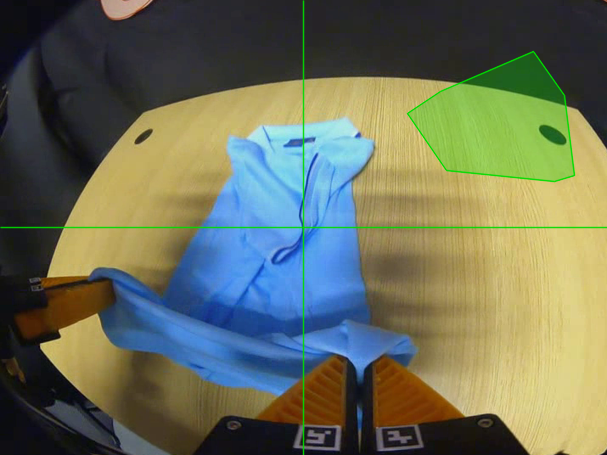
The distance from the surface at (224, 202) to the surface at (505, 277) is 13.0 inches.
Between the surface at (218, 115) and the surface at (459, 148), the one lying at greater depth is the surface at (218, 115).
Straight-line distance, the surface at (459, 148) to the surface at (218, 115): 17.7 inches.
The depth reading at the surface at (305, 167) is 12.7 inches.
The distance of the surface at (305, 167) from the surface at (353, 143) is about 2.7 inches.
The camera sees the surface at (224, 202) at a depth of 13.0 inches.
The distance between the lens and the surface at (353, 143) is 12.5 inches.
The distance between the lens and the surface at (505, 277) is 8.0 inches.
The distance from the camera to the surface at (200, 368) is 8.2 inches.
